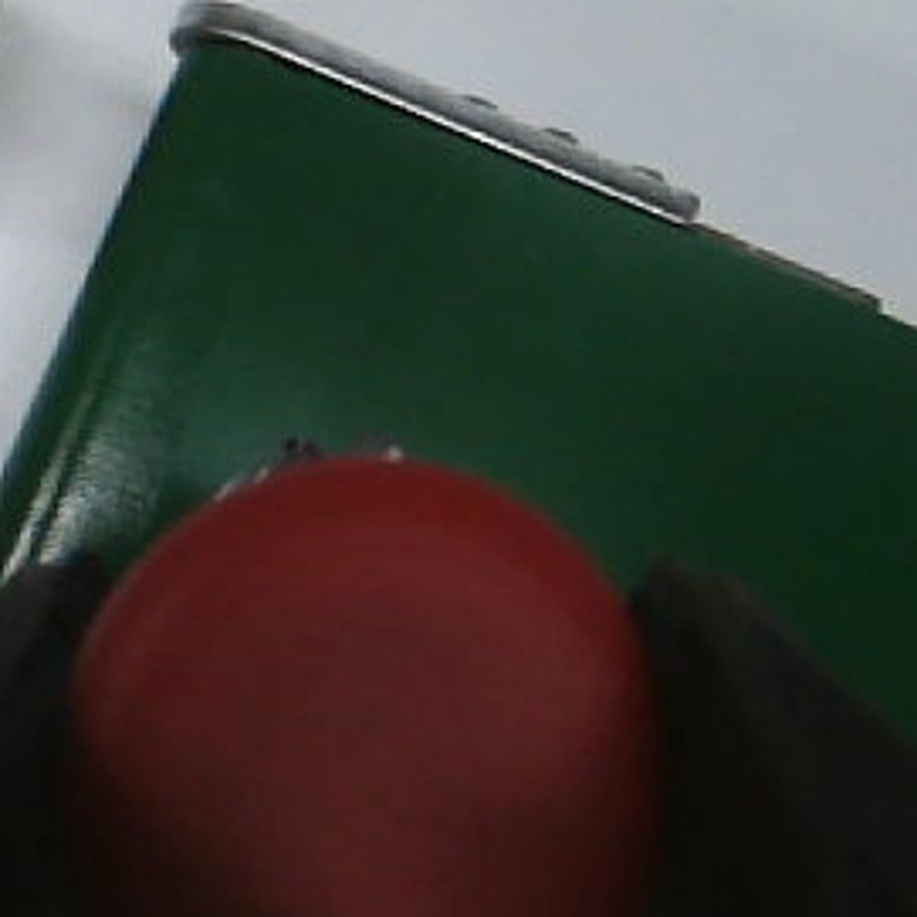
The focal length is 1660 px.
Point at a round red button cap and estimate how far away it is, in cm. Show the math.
Position in the image: (367, 790)
Opposite edges: (69, 786), (658, 786)
Size in the image = 658 − 69 = 589 px
Real size ≈ 3.8 cm
Depth = focal length × real size ÷ size in the image = 1660 × 3.8 ÷ 589 = 10.7 cm
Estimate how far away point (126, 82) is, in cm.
30.3
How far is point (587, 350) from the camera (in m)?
0.240
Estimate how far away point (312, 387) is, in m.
0.231
